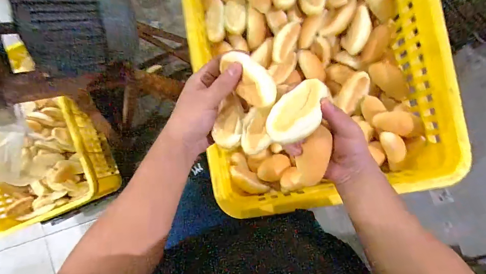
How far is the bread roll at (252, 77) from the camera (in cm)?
30.2
